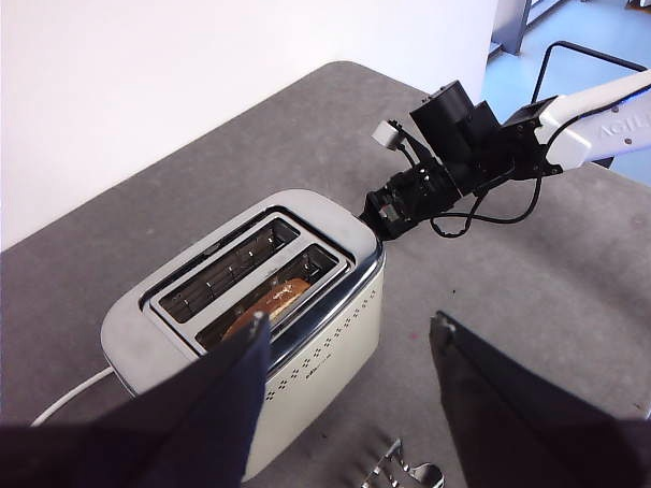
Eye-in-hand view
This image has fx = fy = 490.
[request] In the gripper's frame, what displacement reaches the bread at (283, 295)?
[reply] Left 2.5 in, down 5.5 in, forward 11.1 in.
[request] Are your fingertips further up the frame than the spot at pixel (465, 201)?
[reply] No.
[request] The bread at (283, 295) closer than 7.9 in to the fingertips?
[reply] No.
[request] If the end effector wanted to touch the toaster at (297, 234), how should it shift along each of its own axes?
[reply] Left 2.2 in, down 4.1 in, forward 13.5 in.
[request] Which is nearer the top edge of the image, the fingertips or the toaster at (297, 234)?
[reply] The toaster at (297, 234).
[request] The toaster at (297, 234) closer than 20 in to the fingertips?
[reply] Yes.
